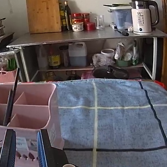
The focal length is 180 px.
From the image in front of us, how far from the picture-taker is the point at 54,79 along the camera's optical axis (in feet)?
5.462

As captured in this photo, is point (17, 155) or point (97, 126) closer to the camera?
point (17, 155)

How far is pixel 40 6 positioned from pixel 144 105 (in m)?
1.327

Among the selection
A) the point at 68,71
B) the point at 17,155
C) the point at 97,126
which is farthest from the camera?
the point at 68,71

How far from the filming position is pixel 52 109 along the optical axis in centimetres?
28.1

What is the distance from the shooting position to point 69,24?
1.506 m

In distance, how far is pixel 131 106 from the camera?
1.563ft

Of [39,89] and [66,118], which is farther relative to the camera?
[66,118]

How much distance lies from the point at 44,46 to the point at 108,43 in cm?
59.1

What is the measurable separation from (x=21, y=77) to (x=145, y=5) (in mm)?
1061

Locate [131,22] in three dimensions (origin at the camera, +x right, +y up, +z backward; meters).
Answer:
(0.410, 0.469, -1.326)

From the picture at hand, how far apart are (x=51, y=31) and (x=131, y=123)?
128.8cm

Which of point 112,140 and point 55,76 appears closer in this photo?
point 112,140

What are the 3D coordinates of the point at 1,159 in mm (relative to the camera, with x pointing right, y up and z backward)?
(-39, -39, -76)

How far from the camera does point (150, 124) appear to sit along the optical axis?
392 millimetres

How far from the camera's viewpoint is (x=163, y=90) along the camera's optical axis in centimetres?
53.7

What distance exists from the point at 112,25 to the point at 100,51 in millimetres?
298

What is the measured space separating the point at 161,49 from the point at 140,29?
0.294 m

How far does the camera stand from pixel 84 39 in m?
1.165

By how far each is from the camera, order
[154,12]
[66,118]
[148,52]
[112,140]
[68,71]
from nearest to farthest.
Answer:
[112,140] → [66,118] → [154,12] → [148,52] → [68,71]

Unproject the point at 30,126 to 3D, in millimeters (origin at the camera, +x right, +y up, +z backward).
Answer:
(-94, -79, -302)

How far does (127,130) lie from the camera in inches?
15.02

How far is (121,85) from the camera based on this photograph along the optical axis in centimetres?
57.0
